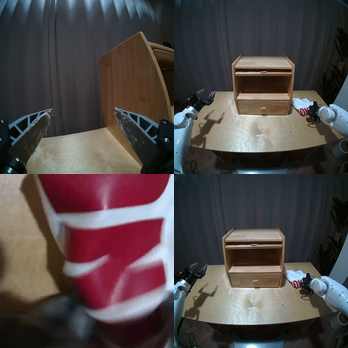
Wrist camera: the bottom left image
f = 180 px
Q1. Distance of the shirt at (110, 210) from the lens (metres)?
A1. Approximately 0.058 metres.

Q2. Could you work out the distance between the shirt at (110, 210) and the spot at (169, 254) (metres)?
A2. About 0.046 metres apart.

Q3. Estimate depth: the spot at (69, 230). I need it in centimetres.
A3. It's 6.4 centimetres away.

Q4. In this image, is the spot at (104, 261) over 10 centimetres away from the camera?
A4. no

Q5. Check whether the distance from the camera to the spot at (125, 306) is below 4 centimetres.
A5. no

